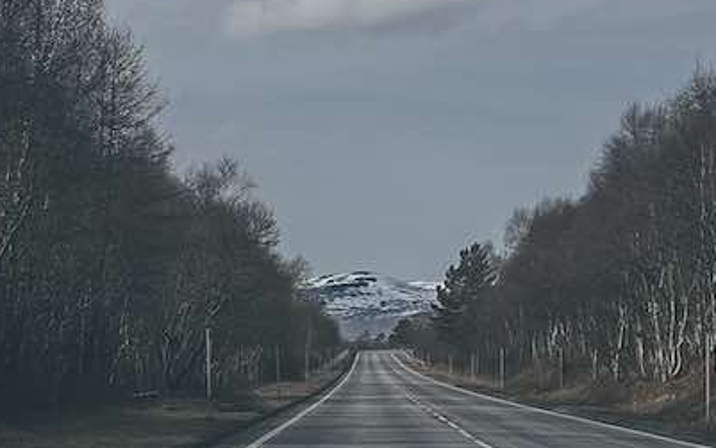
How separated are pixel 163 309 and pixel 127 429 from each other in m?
35.4

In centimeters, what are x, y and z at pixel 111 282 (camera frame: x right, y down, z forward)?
(-898, 215, 5415)

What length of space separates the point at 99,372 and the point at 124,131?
13829 millimetres

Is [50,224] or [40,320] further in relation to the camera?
[40,320]

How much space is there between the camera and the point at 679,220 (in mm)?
65100

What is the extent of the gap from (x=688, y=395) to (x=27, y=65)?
33319mm

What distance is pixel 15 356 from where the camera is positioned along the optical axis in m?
39.8

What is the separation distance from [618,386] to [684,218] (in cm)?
1350

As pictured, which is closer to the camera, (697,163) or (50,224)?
(50,224)

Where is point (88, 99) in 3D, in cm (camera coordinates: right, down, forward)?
(-722, -335, 3979)

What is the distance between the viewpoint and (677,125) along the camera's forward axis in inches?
2693

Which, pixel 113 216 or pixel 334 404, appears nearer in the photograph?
pixel 113 216

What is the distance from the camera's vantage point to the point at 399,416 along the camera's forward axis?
167 ft

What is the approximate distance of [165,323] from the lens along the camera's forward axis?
77.3 meters

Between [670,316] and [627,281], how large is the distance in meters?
6.82

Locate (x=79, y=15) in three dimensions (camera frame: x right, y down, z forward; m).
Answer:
(-7.30, -5.47, 38.91)

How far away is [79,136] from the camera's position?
115 feet

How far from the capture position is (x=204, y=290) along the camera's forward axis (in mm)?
79524

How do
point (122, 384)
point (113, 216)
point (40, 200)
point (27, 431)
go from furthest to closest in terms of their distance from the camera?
point (122, 384) → point (113, 216) → point (40, 200) → point (27, 431)

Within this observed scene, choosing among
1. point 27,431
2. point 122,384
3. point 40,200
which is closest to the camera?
point 27,431

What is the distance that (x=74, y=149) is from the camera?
3582cm

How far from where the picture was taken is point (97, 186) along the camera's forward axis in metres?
39.9

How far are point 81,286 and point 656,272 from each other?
31.8m
